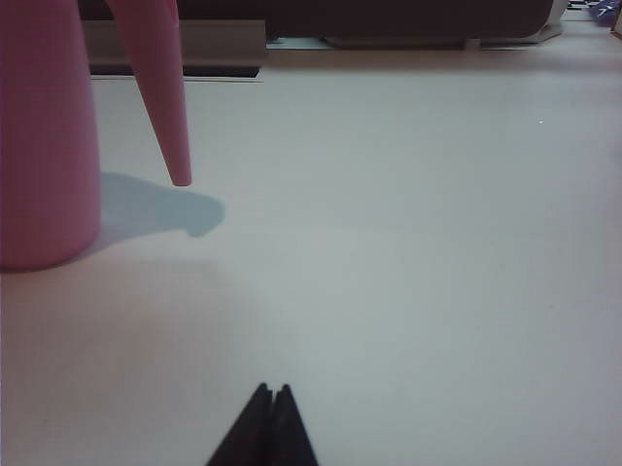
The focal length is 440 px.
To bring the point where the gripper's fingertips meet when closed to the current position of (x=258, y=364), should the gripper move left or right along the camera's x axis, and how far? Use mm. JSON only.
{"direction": "left", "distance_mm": 24}

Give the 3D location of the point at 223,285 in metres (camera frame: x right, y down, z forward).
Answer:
(-0.063, 0.037, 0.298)

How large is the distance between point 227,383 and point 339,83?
1.564ft

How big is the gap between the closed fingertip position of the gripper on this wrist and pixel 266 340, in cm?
16.9

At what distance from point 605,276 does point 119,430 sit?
31.3 cm

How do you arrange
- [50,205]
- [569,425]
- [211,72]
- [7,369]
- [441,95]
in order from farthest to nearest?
[211,72], [441,95], [50,205], [7,369], [569,425]

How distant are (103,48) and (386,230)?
586 millimetres

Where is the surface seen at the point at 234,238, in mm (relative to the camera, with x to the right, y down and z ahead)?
(-63, 5, 340)

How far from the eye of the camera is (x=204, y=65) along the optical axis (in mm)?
680

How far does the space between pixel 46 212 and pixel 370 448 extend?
24.3cm

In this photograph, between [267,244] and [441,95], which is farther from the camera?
[441,95]

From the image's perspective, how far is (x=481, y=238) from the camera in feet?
1.10

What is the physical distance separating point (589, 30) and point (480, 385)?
0.85 metres

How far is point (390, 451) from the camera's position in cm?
20.9

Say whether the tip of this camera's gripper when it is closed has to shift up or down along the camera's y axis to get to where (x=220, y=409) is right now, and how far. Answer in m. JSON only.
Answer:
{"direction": "down", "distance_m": 0.054}

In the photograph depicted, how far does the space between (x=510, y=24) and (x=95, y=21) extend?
0.64 m

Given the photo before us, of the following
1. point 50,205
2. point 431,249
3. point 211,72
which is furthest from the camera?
point 211,72

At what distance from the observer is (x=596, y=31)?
2.682ft

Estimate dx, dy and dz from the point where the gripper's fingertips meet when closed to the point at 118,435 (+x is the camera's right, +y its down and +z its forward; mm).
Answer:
(-88, 62, 121)

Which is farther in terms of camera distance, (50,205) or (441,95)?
(441,95)

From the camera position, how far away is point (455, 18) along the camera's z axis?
0.69m

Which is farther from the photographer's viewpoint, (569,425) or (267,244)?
(267,244)

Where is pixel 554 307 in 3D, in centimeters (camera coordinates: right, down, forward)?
(15.0, 4.8, 28.0)

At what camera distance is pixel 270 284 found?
0.30 meters

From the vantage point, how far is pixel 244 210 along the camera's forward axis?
37.0 cm

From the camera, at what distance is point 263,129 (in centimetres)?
49.5

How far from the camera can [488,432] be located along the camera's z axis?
0.709 feet
